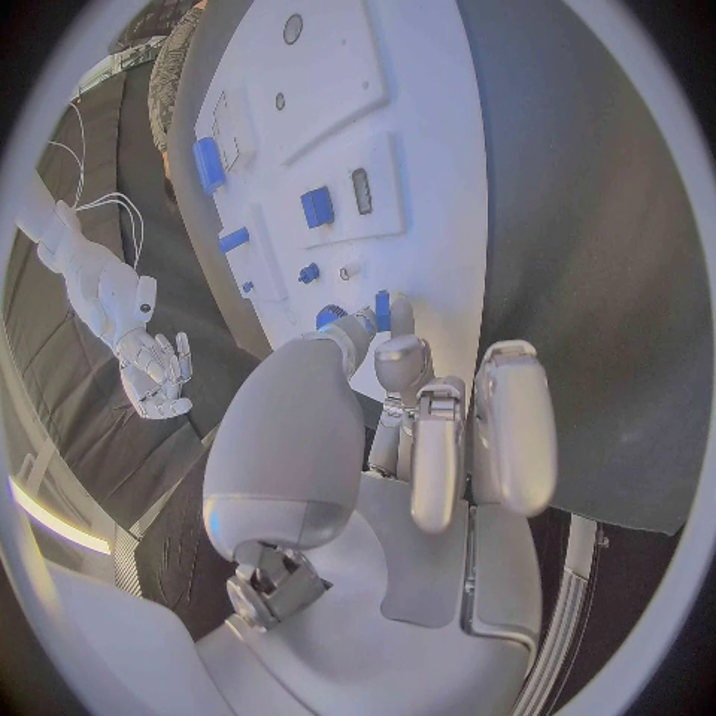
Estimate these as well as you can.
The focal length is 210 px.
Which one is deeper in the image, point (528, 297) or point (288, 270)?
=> Point (288, 270).
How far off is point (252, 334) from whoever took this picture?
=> 489 millimetres.
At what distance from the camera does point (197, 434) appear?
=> 1079 millimetres.
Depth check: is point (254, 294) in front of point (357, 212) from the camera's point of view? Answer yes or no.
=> No.
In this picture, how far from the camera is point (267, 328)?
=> 390 millimetres.
